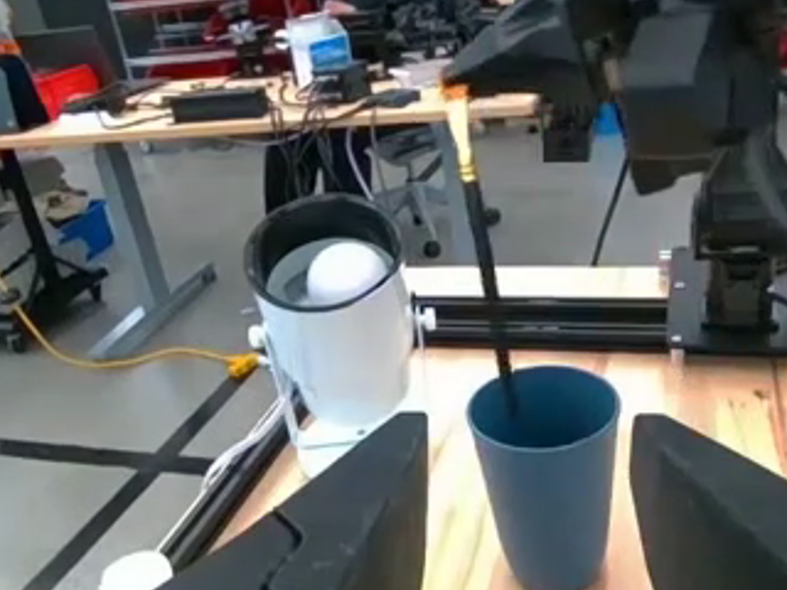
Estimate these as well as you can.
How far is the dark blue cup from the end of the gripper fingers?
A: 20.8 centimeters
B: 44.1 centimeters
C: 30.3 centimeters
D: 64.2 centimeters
C: 30.3 centimeters
